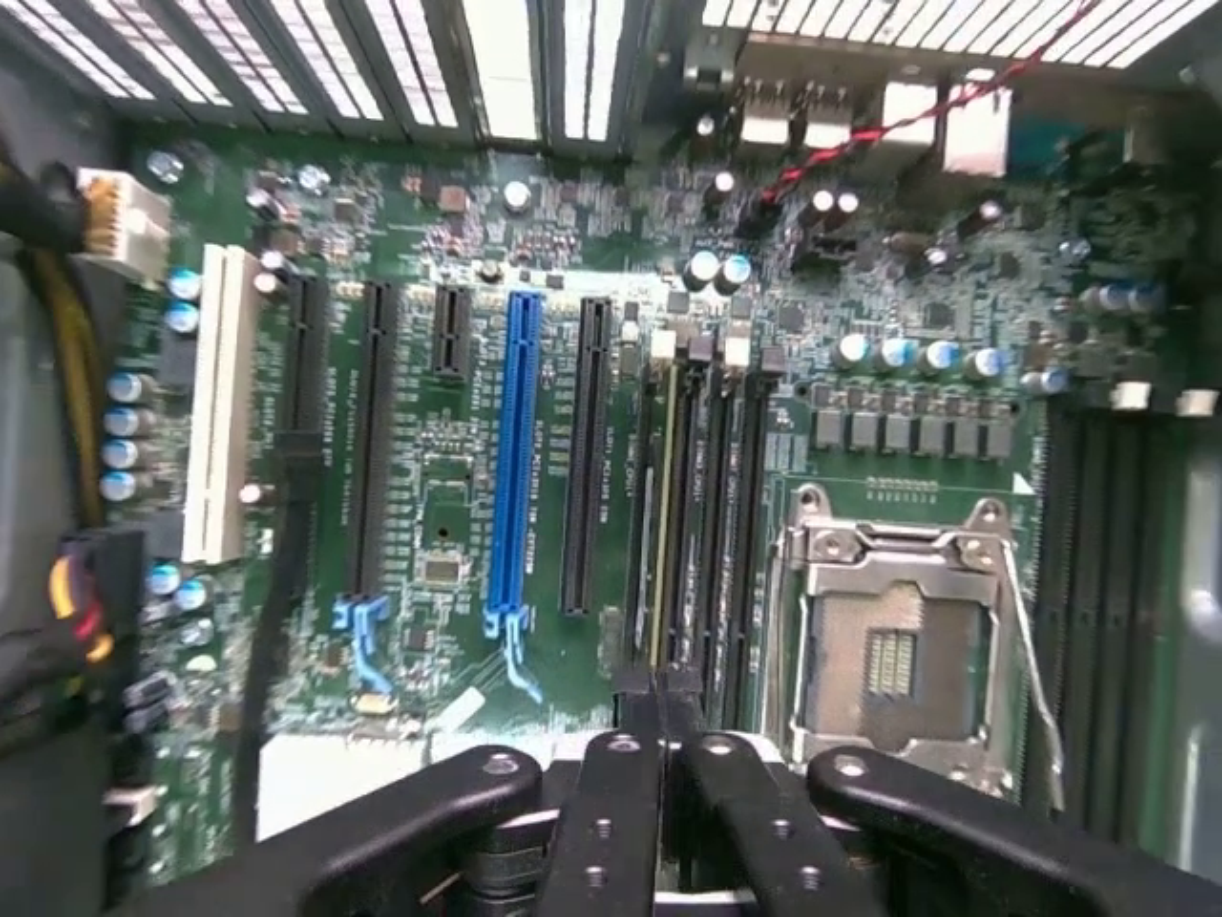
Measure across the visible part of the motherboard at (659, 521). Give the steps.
Real size: about 27.6 cm
Opposite edges: (110, 504), (1040, 534)
Size in pixels = sqrt((1040 - 110)^2 + (534 - 504)^2) = 930 px
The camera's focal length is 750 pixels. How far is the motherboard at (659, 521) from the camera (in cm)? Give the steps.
Distance from the camera = focal length * real size / size in pixels = 750 * 27.6 / 930 = 22.3 cm
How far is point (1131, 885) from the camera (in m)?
0.08
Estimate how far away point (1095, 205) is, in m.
0.23
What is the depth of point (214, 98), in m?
0.20
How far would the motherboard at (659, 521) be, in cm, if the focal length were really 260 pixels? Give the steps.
Distance from the camera = focal length * real size / size in pixels = 260 * 27.6 / 930 = 7.7 cm
